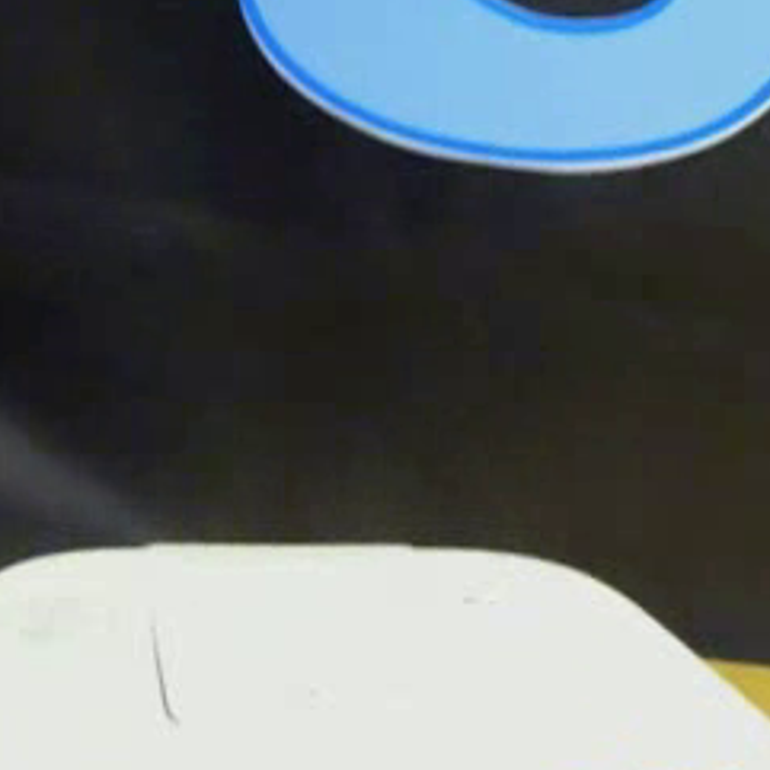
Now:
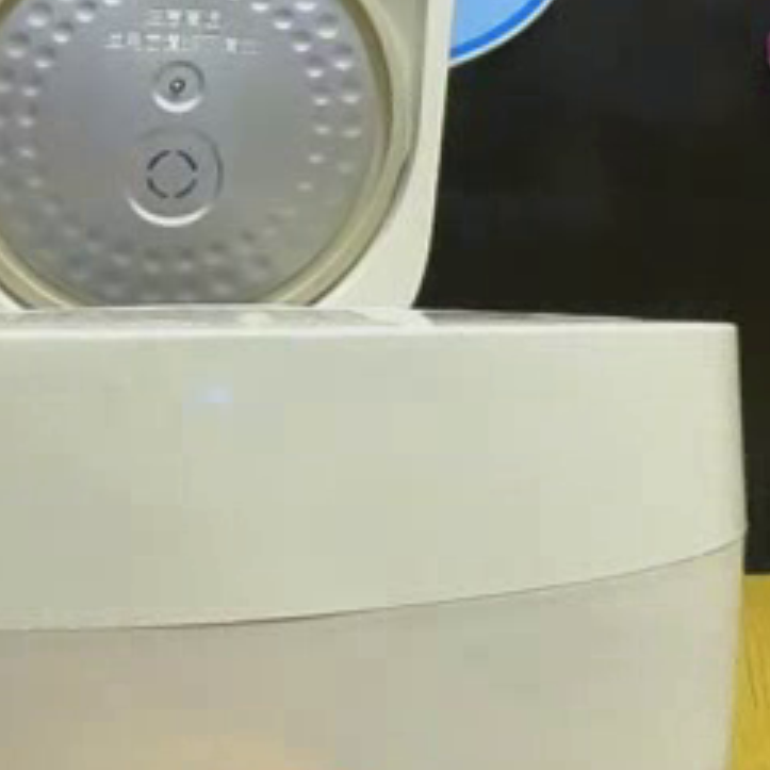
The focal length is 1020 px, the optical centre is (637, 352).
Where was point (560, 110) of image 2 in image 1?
[738, 231]
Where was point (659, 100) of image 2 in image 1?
out of view
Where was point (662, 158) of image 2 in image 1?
out of view
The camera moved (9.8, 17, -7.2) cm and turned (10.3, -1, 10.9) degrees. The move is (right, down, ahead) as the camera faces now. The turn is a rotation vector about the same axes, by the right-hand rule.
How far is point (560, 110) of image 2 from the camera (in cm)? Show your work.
In image 1: (738, 231)
Lens distortion: too large to triangulate
Depth by eye ≈ 56.5 cm
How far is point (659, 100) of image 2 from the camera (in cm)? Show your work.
In image 1: out of view, so can't triangulate
Depth by eye ≈ 56.6 cm
